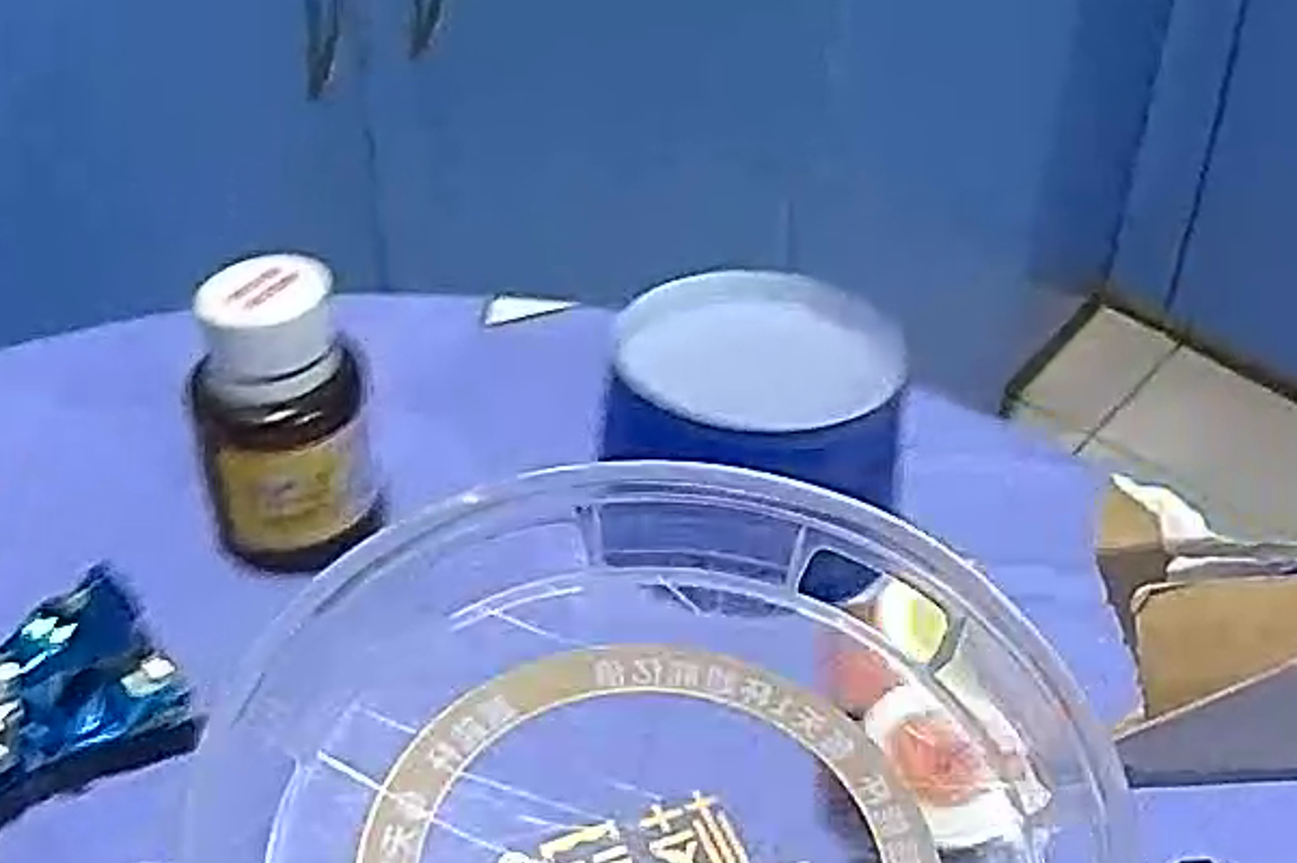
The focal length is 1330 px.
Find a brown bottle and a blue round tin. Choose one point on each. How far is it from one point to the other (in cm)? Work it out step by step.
Brown bottle: pixel (279, 443), depth ≈ 29.4 cm
Blue round tin: pixel (758, 389), depth ≈ 29.6 cm
Gap across the image ≈ 10.9 cm
Depth gap = 29.6 - 29.4 = 0.2 cm
Straight-line distance = √(gap across the image² + depth gap²) = √(10.9² + 0.2²) = 10.9 cm
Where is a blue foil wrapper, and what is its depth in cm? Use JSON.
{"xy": [20, 713], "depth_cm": 24.9}
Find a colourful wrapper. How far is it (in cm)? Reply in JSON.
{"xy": [926, 713], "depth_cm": 13.3}
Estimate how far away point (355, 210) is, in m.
0.591
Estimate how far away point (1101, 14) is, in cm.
114.9
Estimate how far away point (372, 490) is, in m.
0.323
